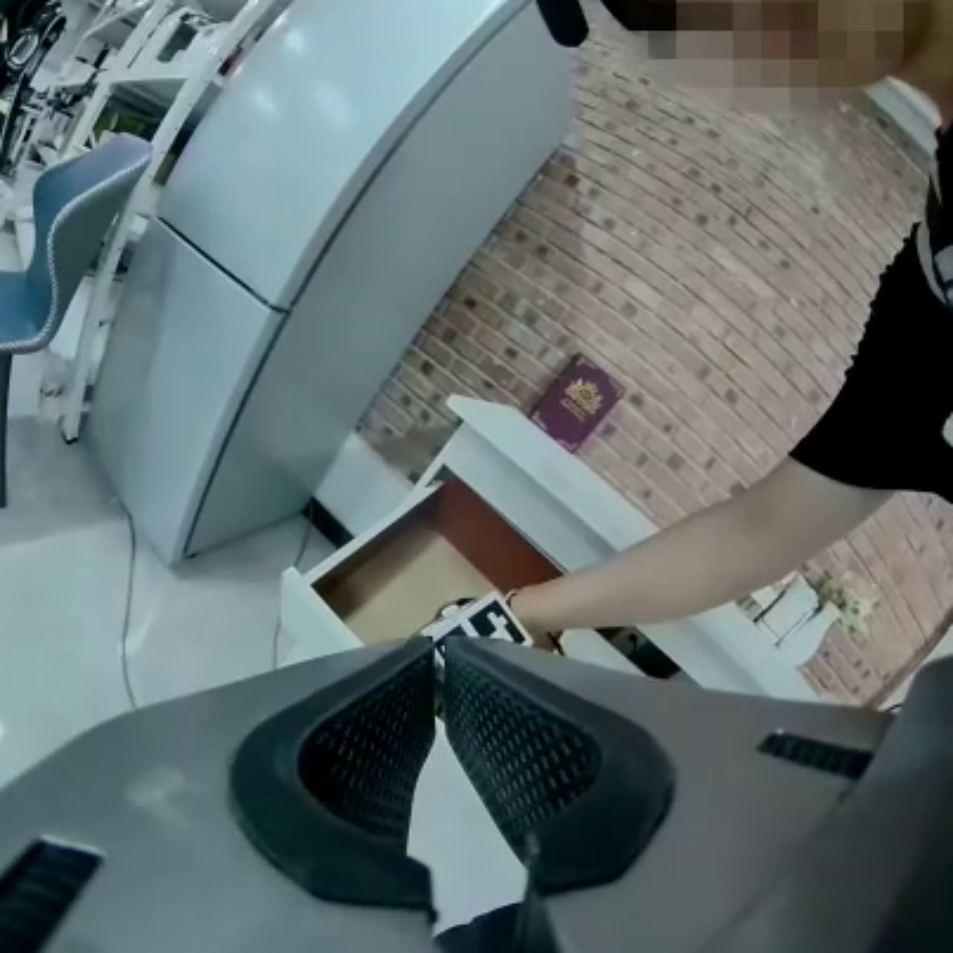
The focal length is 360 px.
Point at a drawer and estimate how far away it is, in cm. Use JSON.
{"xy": [441, 547], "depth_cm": 58.0}
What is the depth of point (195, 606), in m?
0.719
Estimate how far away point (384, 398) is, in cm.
111.0
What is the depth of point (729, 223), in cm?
68.6
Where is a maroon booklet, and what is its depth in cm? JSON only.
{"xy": [578, 400], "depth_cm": 87.1}
